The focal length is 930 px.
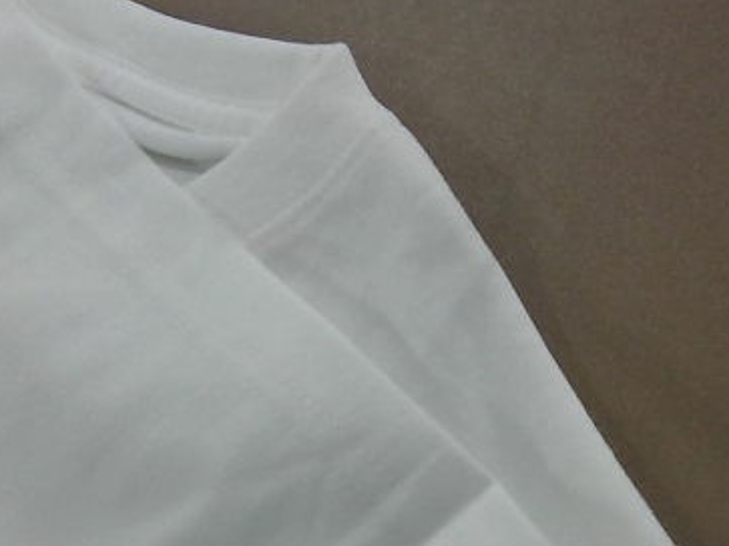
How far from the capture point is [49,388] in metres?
0.215

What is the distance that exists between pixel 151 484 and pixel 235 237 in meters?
0.058

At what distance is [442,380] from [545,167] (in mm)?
54

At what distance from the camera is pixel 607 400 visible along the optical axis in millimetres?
188

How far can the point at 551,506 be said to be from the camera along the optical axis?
183 millimetres

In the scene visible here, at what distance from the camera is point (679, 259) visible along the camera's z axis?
0.192m

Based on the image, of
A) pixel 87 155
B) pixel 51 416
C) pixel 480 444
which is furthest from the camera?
pixel 87 155

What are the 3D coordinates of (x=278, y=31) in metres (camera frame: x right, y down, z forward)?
(-0.021, -0.061, 0.239)

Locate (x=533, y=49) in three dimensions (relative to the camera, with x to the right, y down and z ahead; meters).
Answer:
(0.040, -0.053, 0.217)

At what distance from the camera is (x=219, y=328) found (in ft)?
0.682

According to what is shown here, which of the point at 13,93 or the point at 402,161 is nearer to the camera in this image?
the point at 402,161

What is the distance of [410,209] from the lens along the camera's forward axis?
0.677ft

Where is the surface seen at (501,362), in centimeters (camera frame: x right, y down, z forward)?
(2.9, 1.9, 19.4)

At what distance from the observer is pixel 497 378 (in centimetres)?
19.3

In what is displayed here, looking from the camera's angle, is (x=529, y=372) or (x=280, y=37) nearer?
(x=529, y=372)

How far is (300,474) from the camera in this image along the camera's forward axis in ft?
0.651

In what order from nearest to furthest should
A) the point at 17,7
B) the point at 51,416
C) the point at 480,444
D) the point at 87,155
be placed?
the point at 480,444 → the point at 51,416 → the point at 87,155 → the point at 17,7

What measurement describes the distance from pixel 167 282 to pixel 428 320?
0.197 feet

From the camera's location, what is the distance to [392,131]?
0.213 metres

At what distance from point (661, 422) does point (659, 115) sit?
6.9 centimetres

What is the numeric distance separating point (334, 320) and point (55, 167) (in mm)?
82

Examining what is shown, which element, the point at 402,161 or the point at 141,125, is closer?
the point at 402,161

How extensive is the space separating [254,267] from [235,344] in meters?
0.018
